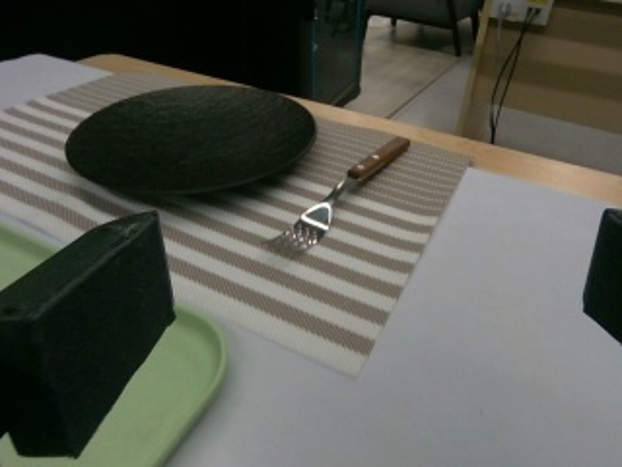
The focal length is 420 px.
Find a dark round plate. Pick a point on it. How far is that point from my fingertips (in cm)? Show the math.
Where the fingertips would meet: pixel (380, 266), depth ≈ 11.2 cm
Dark round plate: pixel (191, 139), depth ≈ 38.6 cm
Ahead = object depth - fingertip depth = 38.6 - 11.2 = 27.4 cm
Right of the fingertips ≈ -15.1 cm
Down from the fingertips ≈ -9.6 cm
Straight-line distance = sqrt(ahead^2 + right^2 + down^2) = sqrt(27.4^2 + (-15.1)^2 + (-9.6)^2) = 32.7 cm
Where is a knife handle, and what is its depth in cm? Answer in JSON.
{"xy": [383, 156], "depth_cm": 36.6}
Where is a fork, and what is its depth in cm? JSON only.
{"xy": [306, 230], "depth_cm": 30.1}
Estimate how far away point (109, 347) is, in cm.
6.8
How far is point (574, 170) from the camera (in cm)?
42.8
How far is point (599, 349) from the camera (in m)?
0.23
